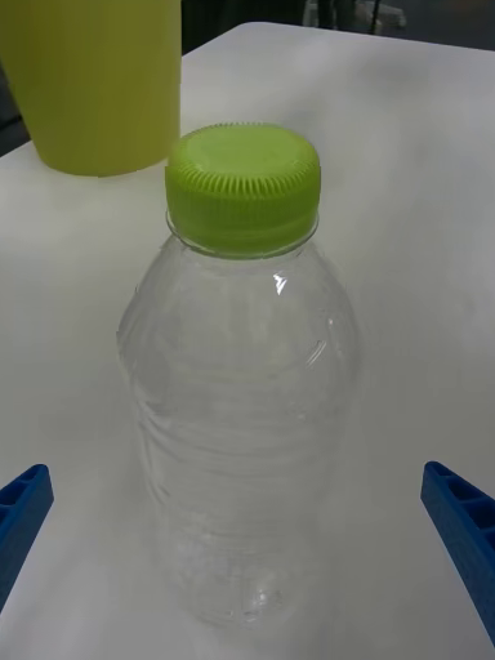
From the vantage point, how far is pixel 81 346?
0.35 meters

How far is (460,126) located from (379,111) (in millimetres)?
98

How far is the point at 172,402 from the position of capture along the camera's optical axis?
119mm

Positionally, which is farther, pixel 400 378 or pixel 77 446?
pixel 400 378

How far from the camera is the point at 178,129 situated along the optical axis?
1.823 ft

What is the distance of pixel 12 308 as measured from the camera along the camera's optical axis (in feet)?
1.23

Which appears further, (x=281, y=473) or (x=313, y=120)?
(x=313, y=120)

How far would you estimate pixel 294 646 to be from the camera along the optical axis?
22.2cm

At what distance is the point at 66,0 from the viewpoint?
0.39 metres

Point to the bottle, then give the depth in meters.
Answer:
[242,423], 0.118 meters

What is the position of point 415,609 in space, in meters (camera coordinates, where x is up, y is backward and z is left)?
(-0.130, -0.234, -0.078)

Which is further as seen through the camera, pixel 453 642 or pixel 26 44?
pixel 26 44

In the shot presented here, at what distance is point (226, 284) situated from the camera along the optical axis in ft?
0.34

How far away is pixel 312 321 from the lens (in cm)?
36.7

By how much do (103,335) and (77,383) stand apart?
4.3 centimetres

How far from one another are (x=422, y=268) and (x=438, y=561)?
0.23 metres

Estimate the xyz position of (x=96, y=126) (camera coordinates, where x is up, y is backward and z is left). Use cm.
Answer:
(19.2, -47.6, 14.3)

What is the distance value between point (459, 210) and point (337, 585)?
14.23 inches
